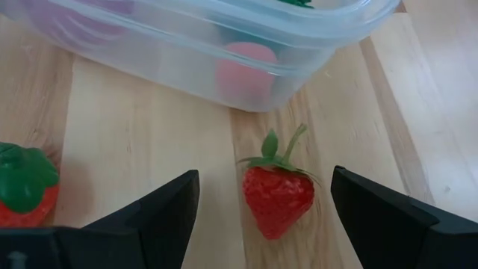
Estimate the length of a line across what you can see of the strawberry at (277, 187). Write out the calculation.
Actual span ≈ 5.2 cm
Edges: (270, 130), (284, 232)
Span in the image = √((284 − 270)² + (232 − 130)²) = 103 px
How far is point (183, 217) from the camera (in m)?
0.086
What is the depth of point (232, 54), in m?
0.073
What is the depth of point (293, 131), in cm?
13.5
